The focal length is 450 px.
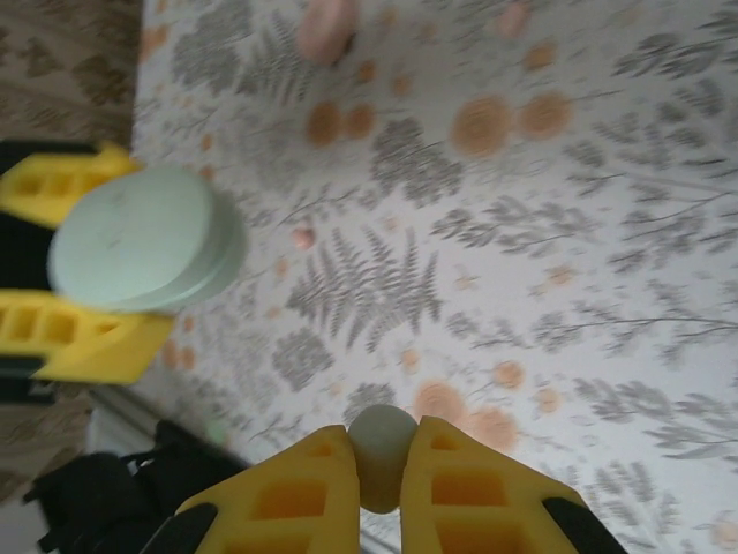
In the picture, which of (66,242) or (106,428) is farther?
(106,428)

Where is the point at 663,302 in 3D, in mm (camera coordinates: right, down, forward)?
(153, 14, 235)

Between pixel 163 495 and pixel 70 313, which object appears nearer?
pixel 70 313

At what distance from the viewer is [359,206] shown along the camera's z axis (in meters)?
0.361

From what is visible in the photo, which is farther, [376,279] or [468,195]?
[376,279]

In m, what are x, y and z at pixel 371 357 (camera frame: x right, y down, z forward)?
(0.000, 0.062, 0.350)

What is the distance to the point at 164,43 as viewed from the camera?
0.557 m

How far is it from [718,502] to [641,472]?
1.30 inches

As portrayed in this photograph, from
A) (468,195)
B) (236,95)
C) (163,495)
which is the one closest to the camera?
(468,195)

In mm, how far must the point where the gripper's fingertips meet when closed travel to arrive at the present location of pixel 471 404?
222

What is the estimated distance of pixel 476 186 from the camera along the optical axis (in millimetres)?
300

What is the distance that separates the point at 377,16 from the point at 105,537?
47.1 cm

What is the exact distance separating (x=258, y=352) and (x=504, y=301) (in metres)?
0.249

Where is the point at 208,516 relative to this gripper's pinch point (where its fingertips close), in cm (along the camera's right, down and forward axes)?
(-2.3, -0.3, -3.3)

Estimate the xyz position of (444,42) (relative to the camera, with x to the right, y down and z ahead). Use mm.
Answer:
(51, -166, 316)

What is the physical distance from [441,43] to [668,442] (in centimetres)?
28.7

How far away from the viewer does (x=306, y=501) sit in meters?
0.073

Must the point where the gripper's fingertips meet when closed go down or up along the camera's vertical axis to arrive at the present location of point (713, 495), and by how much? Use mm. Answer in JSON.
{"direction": "down", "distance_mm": 73}

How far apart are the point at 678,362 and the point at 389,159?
228 mm

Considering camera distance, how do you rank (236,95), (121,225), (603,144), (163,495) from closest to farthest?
(121,225) < (603,144) < (163,495) < (236,95)

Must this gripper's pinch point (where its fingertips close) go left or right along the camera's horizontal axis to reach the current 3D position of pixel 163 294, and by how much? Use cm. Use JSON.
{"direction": "left", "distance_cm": 6.0}

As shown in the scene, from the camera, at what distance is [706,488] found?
222 mm

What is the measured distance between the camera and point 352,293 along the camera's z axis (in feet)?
1.191

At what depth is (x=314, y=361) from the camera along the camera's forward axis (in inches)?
15.27

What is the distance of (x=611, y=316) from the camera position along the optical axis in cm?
24.9

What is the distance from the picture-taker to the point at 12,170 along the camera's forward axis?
15.5cm

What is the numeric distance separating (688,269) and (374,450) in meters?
0.221
